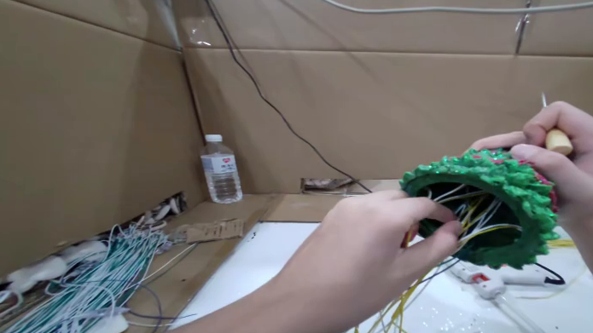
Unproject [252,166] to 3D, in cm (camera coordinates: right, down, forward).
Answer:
(-10.6, 0.3, 75.0)

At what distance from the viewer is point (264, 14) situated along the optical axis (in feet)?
2.034

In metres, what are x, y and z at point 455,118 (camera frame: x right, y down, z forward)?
(0.358, -0.151, 0.565)

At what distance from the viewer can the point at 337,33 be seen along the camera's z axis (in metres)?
0.589

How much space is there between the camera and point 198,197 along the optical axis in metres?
0.728

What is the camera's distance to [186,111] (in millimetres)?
710

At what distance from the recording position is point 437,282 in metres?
0.321

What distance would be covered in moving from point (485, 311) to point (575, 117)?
0.999 ft

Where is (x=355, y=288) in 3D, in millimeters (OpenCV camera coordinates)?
(25, 72, 110)

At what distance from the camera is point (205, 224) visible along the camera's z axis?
1.888 feet

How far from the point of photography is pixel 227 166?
0.687 metres

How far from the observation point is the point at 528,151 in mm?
136

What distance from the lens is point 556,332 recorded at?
0.209 meters
